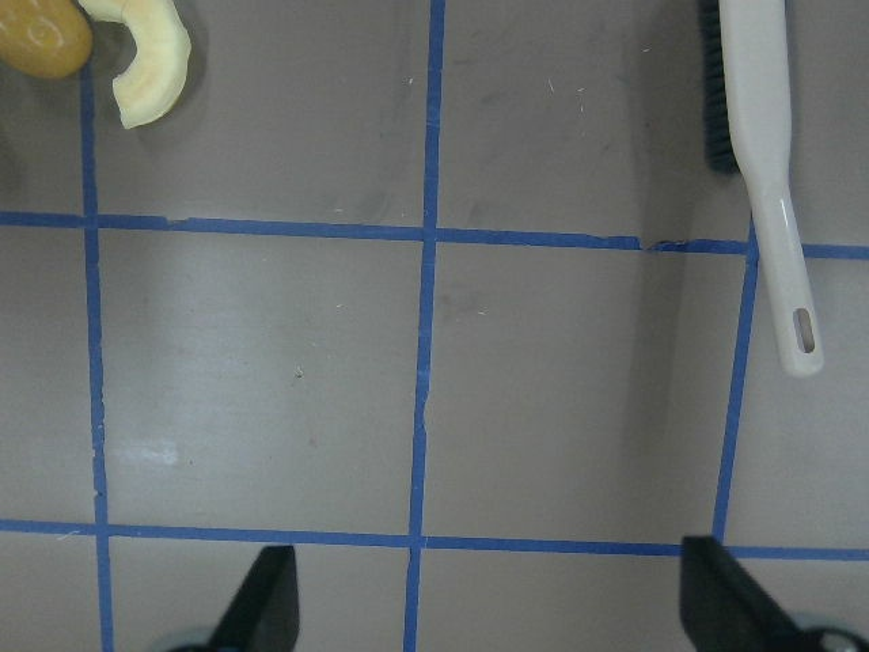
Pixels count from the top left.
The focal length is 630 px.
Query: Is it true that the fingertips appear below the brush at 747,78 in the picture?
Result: Yes.
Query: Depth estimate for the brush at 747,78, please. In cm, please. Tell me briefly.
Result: Roughly 38.7 cm from the viewpoint.
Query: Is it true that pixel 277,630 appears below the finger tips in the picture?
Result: Yes.
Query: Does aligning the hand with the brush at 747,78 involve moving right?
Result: yes
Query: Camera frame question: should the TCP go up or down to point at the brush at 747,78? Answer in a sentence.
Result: Go up.
